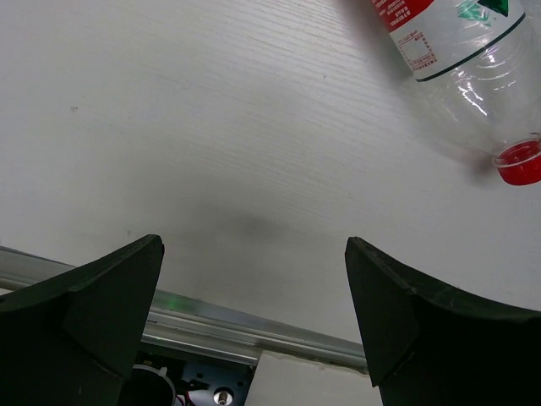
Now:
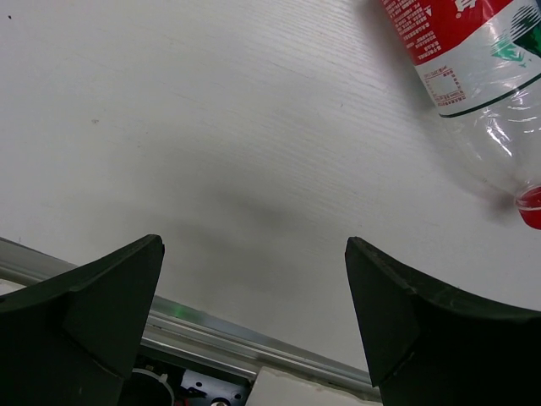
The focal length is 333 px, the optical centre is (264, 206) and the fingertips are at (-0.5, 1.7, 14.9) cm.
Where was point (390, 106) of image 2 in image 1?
[370, 75]
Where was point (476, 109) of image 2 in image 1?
[447, 70]
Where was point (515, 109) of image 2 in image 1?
[482, 68]
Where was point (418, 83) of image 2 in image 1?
[394, 50]
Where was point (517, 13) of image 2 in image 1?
out of view
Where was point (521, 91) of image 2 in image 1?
[490, 48]
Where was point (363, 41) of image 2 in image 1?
[341, 12]
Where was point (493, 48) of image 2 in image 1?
[459, 9]
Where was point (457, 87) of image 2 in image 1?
[429, 50]
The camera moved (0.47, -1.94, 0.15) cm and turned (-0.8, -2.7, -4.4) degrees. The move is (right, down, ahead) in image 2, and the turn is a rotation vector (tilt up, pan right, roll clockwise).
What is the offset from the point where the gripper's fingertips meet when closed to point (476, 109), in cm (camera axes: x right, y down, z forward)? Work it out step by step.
Same point in image 1: (447, 70)
Lens distortion: small
Corrected for the turn = (447, 70) rotated by (0.8, 2.7, 4.4) degrees = (480, 76)
Disparity in y = 76 - 109 = -33 px
Pixels from centre = 76 - 206 = -130 px
Depth = (focal length * move down - pixels from centre * move ahead) / disparity = (333 * (-1.94) - (-130) * 0.15) / (-33) = (-646.02 - (-19.5)) / (-33) = -626.52 / (-33) = 19.0 cm
Right of the camera: about 12.3 cm
Down from the camera: about -5.6 cm
Offset = (right, down, depth) - fingertips = (12.3, -5.6, 19.0) - (-0.5, 1.7, 14.9) = (12.8, -7.3, 4.1) cm
Between the fingers? no
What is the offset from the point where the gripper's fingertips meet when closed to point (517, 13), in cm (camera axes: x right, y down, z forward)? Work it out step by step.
Same point in image 1: out of view, so can't triangulate
Estimated depth: about 15.9 cm
Right of the camera = (x - centre x) * depth / focal length = (517 - 264) * 15.9 / 333 = 12.1 cm
Down from the camera = (y - centre y) * depth / focal length = (13 - 206) * 15.9 / 333 = -9.2 cm
Offset = (right, down, depth) - fingertips = (12.1, -9.2, 15.9) - (-0.5, 1.7, 14.9) = (12.6, -10.9, 1.0) cm
Between the fingers? no
